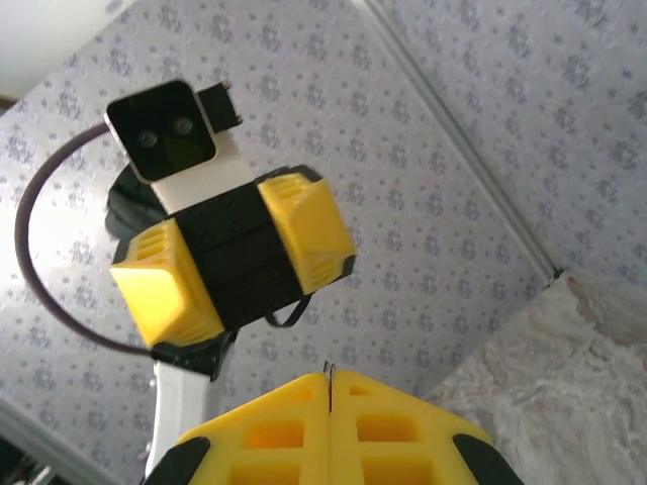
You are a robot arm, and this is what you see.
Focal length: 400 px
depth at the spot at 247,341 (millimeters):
811
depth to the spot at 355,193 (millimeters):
798
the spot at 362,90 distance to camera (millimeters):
764
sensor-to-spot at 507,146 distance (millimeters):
714
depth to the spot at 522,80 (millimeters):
564
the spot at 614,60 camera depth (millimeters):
429
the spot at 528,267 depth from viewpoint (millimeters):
897
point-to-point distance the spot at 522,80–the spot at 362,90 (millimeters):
298
